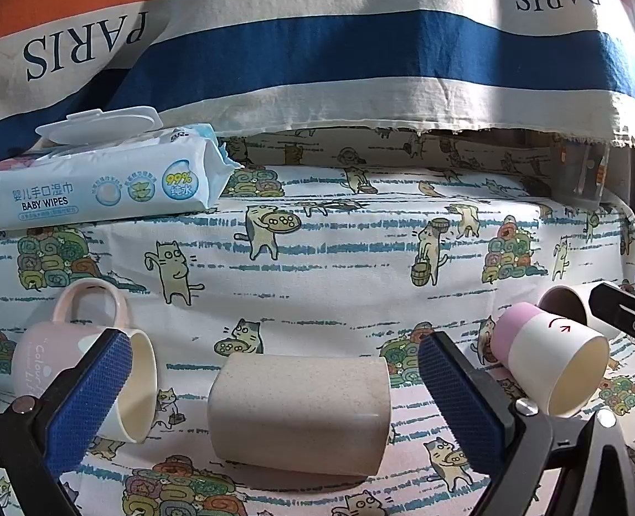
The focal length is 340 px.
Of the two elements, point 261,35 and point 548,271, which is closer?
point 261,35

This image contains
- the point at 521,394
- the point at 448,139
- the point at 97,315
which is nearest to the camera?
the point at 97,315

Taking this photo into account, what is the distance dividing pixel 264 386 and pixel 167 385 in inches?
4.85

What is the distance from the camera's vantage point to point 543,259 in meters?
0.31

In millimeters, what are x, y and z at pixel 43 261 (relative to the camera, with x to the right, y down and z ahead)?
(-205, 7, 196)

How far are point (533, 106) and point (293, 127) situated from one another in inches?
10.80

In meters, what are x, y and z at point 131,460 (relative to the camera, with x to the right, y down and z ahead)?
(-0.119, 0.141, 0.175)

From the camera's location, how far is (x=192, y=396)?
0.826ft

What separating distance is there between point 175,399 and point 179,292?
0.10 metres

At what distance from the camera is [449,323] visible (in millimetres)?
299

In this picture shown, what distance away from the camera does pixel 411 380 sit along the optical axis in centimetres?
28.9

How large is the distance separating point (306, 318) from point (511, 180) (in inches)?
13.18

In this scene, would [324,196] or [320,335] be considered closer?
[320,335]

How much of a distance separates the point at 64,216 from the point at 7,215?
0.167 feet

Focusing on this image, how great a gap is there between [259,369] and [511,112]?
35.1 cm

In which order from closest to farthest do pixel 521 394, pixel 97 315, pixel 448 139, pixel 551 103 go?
pixel 97 315 → pixel 521 394 → pixel 551 103 → pixel 448 139

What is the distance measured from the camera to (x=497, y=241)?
0.933 feet

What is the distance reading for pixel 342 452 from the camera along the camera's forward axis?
0.17 m

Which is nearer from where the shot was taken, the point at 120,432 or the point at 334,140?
the point at 120,432

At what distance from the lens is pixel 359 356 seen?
0.948 feet

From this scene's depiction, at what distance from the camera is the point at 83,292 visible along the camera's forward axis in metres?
0.21

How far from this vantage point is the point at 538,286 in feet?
1.05

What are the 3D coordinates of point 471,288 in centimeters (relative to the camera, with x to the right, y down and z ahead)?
(14.3, 2.9, 29.1)
